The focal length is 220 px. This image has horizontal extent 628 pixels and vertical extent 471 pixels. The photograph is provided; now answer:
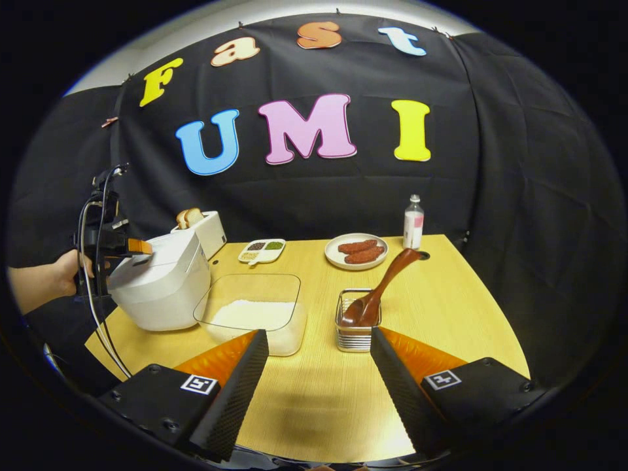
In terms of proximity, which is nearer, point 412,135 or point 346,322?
point 346,322

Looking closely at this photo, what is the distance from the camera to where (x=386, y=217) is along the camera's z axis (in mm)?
853

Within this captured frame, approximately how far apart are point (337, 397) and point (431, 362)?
26.8 cm

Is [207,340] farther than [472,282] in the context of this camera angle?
No

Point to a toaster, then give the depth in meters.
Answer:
(206, 232), 0.738 meters

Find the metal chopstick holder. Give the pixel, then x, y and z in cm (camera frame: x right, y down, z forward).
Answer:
(357, 323), at (7.2, 16.5, 31.5)

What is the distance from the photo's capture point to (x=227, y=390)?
61mm

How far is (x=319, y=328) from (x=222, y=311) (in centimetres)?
24.3

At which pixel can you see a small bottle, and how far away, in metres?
(414, 222), 0.591 metres

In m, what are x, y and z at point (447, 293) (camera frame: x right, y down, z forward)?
(0.323, 0.158, 0.420)

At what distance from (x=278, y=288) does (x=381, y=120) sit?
0.76 metres

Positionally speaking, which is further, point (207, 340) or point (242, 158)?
point (242, 158)

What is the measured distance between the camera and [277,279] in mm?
455

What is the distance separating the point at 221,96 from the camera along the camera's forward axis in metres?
0.63

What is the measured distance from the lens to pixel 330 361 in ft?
1.03

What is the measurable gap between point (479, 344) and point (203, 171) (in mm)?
1102

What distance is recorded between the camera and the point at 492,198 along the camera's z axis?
65.9 centimetres

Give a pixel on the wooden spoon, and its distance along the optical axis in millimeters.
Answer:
(381,284), 328 millimeters

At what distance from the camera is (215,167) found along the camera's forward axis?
781 millimetres

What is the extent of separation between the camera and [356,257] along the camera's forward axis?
0.63 meters

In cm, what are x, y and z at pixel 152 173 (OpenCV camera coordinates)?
(-77.9, -34.3, 74.7)
